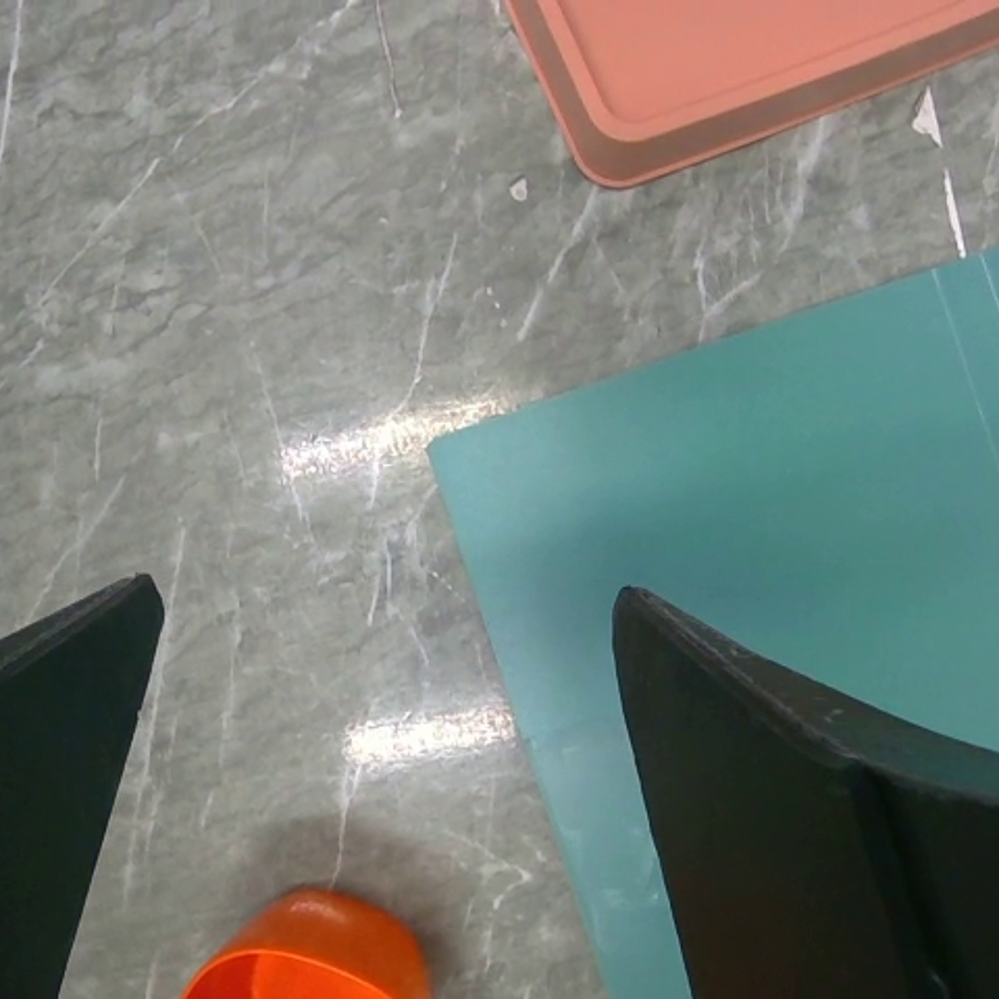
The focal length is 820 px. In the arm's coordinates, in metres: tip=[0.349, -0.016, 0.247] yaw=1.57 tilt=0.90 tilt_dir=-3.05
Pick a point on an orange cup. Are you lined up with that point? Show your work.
Orange cup: at (321, 945)
Going straight down, the gripper lands at: (463, 548)
Offset right in the image: about -0.053 m
Offset up in the image: about -0.162 m
Image right, in the arm's axes = (cos(yaw), sin(yaw)) = (cos(1.57), sin(1.57)) = (0.001, 1.000)
Image up, in the arm's axes = (-sin(yaw), cos(yaw)) = (-1.000, 0.001)
Move = offset right * image right + offset up * image up = -0.053 * (0.001, 1.000) + (-0.162) * (-1.000, 0.001) = (0.162, -0.053) m
Target = tip + move = (0.349, -0.016) + (0.162, -0.053) = (0.511, -0.069) m
Length of the move = sqrt(0.162^2 + (-0.053)^2) = 0.170 m
Lined up (within 0.02 m)? 0.170 >= 0.02, so no
